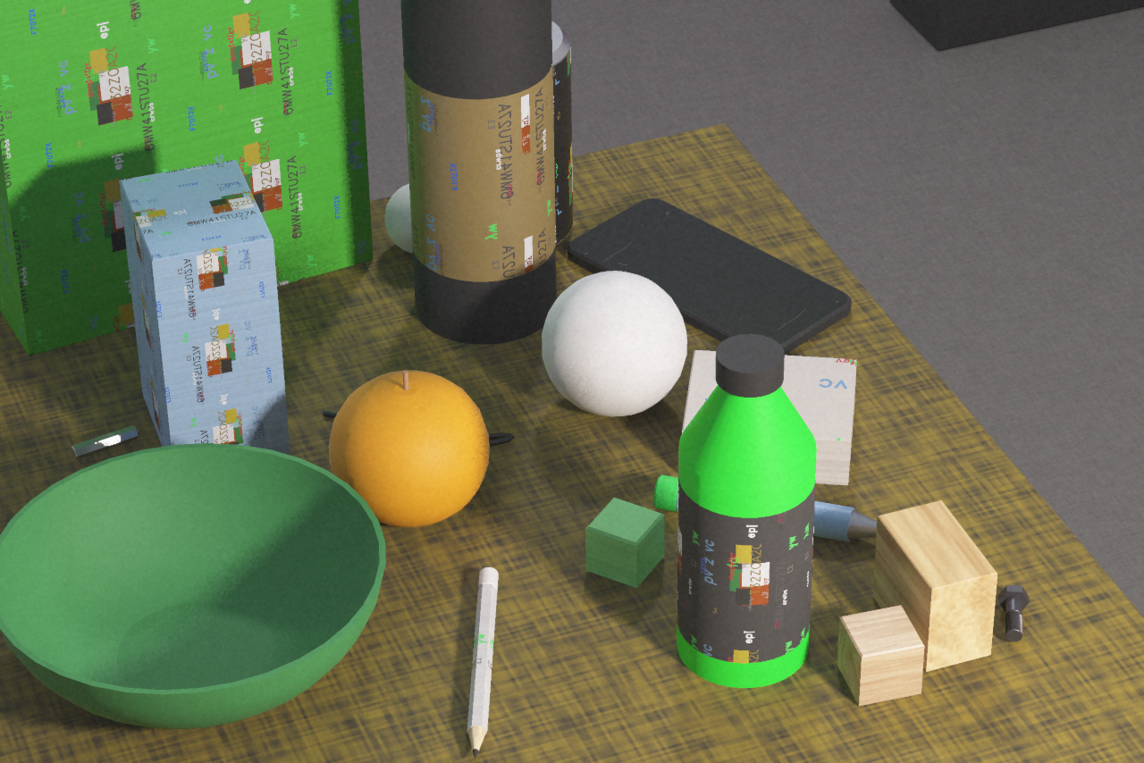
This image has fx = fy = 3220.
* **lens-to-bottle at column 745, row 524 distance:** 1.42 m
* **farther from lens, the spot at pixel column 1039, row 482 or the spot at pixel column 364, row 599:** the spot at pixel column 1039, row 482
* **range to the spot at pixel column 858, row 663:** 1.45 m
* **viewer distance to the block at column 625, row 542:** 1.52 m
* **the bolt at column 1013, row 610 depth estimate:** 1.50 m
